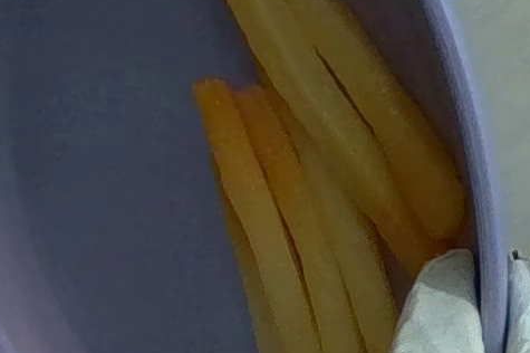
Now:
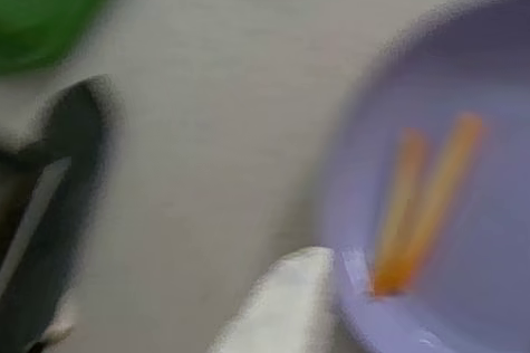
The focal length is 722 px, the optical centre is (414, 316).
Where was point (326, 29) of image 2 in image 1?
out of view
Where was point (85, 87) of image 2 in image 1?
out of view
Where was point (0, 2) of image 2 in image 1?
out of view
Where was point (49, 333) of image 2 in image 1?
out of view
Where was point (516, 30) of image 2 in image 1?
out of view
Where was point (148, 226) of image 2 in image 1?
out of view
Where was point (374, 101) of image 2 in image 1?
out of view
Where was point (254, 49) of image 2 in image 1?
out of view
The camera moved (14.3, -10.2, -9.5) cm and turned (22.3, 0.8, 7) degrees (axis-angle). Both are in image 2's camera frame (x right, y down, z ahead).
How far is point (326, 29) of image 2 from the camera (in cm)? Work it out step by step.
Same point in image 1: out of view, so can't triangulate
Estimated depth ≈ 37.9 cm
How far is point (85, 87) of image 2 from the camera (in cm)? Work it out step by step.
Same point in image 1: out of view, so can't triangulate
Estimated depth ≈ 41.4 cm
